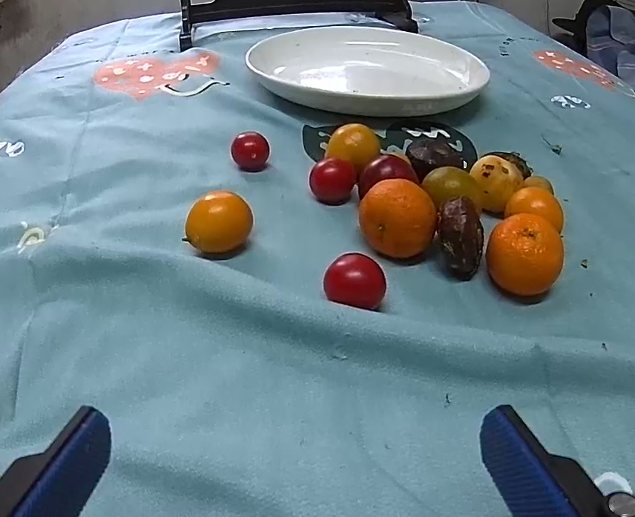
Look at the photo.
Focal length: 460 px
From where this photo was taken, how far away is pixel (469, 122)? Answer in a sentence. Answer: It's about 0.408 meters away.
distance camera pixel (616, 147)
Tell me briefly. Answer: 0.381 meters, roughly.
Kindly provide the distance between pixel (471, 284) and pixel (36, 478). Answer in a sentence. Answer: They're about 0.229 meters apart.
What's the range from the camera to pixel (181, 183)? Answer in a sentence. Answer: That's 0.320 meters.
Compare pixel (104, 299) with pixel (36, 478): which one is closer to the camera? Tell me briefly. Answer: Looks like pixel (36, 478).
Depth reading at pixel (471, 284)? Answer in a sentence. Answer: The depth is 0.248 meters.
Tell me the distance from the viewpoint to pixel (191, 244). Tell me briefly. Answer: Around 0.258 meters.
